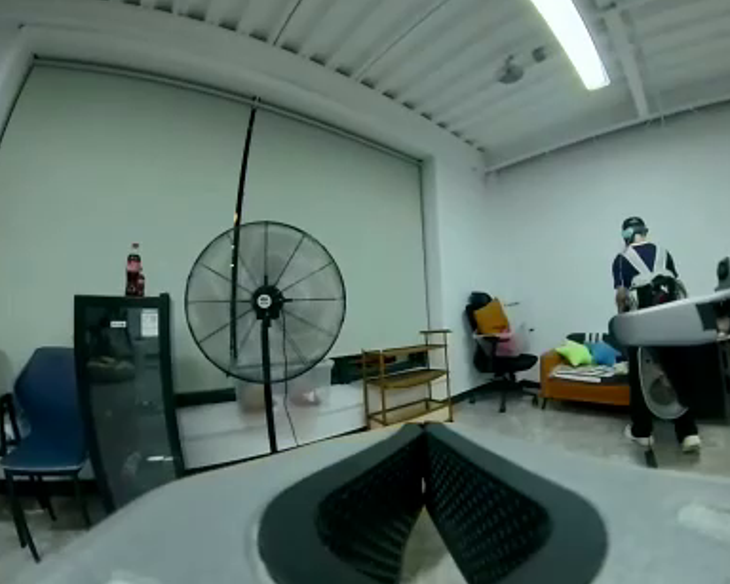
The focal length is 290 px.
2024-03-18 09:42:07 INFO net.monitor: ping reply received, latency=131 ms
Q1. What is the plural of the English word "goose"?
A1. Geese

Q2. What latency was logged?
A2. 131 ms

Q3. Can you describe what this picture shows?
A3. A room with a large black standing fan, a dark glass-door cabinet with a bottle on top, a wooden shelf, an orange sofa with cushions, and a person in a cap facing away.

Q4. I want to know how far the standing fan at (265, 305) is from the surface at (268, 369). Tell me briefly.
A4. 0.33 meters

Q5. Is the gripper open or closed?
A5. Closed, with its tips together

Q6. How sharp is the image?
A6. Somewhat soft, with little fine detail

